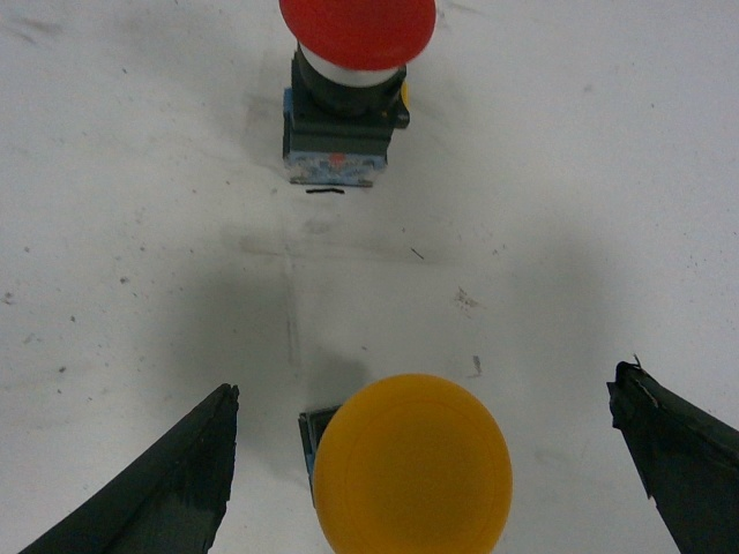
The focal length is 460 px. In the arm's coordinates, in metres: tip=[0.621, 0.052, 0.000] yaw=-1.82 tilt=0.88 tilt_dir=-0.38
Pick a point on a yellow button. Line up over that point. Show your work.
Yellow button: pixel (412, 465)
Spot straight below the gripper: (406, 385)
Gap right in the image ≈ -0.002 m
Gap up in the image ≈ -0.016 m
Image right, in the arm's axes = (cos(yaw), sin(yaw)) = (cos(-1.82), sin(-1.82)) = (-0.247, -0.969)
Image up, in the arm's axes = (-sin(yaw), cos(yaw)) = (0.969, -0.247)
Move = gap right × image right + gap up × image up = -0.002 × (-0.247, -0.969) + (-0.016) × (0.969, -0.247) = (-0.015, 0.006) m
New position = tip + move = (0.621, 0.052) + (-0.015, 0.006) = (0.606, 0.058) m
Distance to move = √((-0.015)² + 0.006²) = 0.016 m
Lined up to begin with (within 0.02 m)? 0.016 < 0.02, so yes
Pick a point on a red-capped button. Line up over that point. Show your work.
Red-capped button: pixel (351, 82)
Spot straight below the gripper: (406, 385)
Gap right in the image ≈ -0.015 m
Gap up in the image ≈ 0.081 m
Image right, in the arm's axes = (cos(yaw), sin(yaw)) = (cos(-1.82), sin(-1.82)) = (-0.247, -0.969)
Image up, in the arm's axes = (-sin(yaw), cos(yaw)) = (0.969, -0.247)
Move = gap right × image right + gap up × image up = -0.015 × (-0.247, -0.969) + 0.081 × (0.969, -0.247) = (0.082, -0.005) m
New position = tip + move = (0.621, 0.052) + (0.082, -0.005) = (0.703, 0.047) m
Distance to move = √(0.082² + (-0.005)²) = 0.082 m
Lined up to begin with (within 0.02 m)? 0.082 ≥ 0.02, so no
